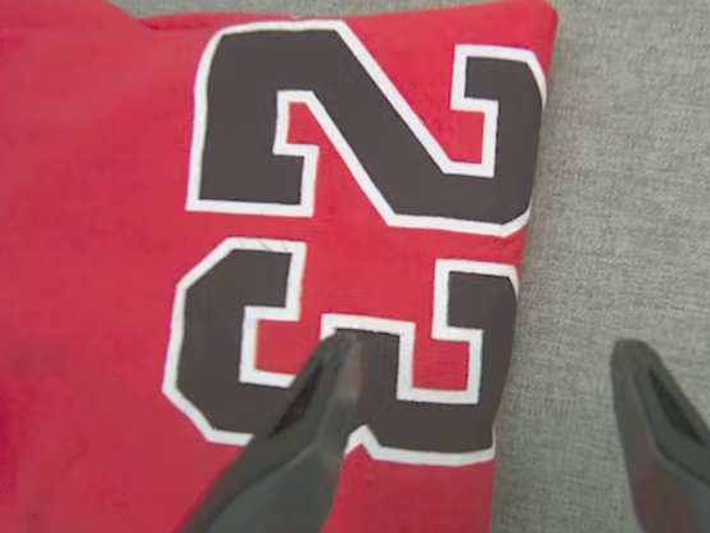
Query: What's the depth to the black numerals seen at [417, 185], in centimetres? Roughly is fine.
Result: 13 centimetres
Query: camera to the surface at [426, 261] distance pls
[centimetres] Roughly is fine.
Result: 13 centimetres
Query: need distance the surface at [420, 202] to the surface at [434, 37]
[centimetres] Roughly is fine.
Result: 4 centimetres
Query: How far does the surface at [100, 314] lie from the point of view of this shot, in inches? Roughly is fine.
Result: 6 inches
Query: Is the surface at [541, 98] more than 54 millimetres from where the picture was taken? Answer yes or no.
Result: Yes
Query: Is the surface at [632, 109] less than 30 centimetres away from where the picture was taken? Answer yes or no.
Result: Yes
